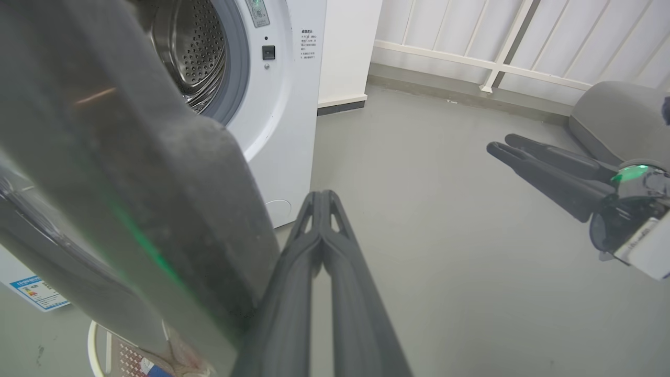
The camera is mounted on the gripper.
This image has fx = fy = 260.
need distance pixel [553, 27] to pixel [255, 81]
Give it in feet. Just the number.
6.2
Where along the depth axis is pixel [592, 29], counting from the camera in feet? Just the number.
4.5
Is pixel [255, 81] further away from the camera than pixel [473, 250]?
Nope.
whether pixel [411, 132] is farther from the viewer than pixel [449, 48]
Nope.
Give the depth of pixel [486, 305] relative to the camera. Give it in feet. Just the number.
2.1
